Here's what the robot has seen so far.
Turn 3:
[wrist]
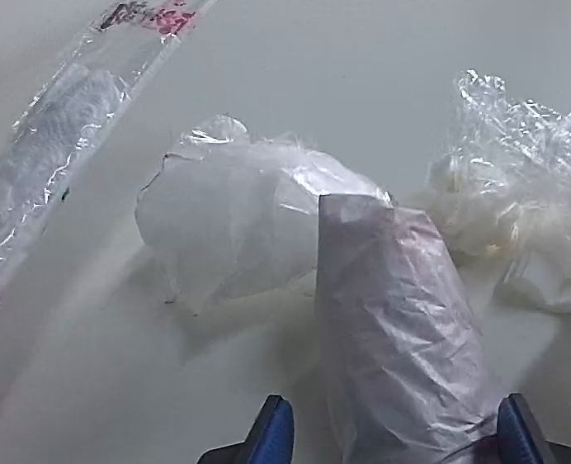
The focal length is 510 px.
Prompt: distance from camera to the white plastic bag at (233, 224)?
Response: The z-distance from the camera to the white plastic bag at (233, 224) is 162 millimetres.

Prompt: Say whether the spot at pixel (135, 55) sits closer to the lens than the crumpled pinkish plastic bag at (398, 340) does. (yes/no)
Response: No.

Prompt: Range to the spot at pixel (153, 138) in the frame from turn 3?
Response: The distance between the lens and the spot at pixel (153, 138) in the frame from turn 3 is 324 millimetres.

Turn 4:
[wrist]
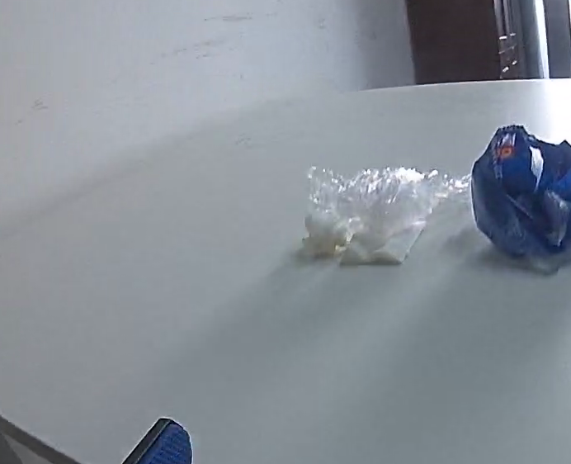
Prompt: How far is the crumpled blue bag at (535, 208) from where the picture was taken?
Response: The crumpled blue bag at (535, 208) is at a depth of 316 millimetres.

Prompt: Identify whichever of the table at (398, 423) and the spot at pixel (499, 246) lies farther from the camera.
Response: From the camera's viewpoint, the farther of the table at (398, 423) and the spot at pixel (499, 246) is the spot at pixel (499, 246).

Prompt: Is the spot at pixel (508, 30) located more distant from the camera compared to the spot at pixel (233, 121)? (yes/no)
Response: Yes.

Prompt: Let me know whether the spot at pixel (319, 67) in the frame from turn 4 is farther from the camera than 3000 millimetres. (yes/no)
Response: No.

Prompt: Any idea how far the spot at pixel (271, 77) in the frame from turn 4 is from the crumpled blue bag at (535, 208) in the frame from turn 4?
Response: A string stretched from the spot at pixel (271, 77) in the frame from turn 4 to the crumpled blue bag at (535, 208) in the frame from turn 4 would measure 1279 millimetres.

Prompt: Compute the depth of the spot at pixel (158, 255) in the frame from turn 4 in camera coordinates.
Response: The camera sees the spot at pixel (158, 255) in the frame from turn 4 at a depth of 501 millimetres.

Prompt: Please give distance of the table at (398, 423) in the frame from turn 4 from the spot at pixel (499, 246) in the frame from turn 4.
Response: Taking depth into account, the table at (398, 423) in the frame from turn 4 and the spot at pixel (499, 246) in the frame from turn 4 are 171 millimetres apart.

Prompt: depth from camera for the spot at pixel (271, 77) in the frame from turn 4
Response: The spot at pixel (271, 77) in the frame from turn 4 has a depth from the camera of 1493 millimetres.

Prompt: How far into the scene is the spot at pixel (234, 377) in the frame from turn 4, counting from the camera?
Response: Looking through the camera, the spot at pixel (234, 377) in the frame from turn 4 is about 281 millimetres away.

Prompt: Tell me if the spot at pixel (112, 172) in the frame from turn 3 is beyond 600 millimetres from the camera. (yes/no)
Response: No.

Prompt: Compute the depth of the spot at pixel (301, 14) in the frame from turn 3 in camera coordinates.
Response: The depth of the spot at pixel (301, 14) in the frame from turn 3 is 477 millimetres.

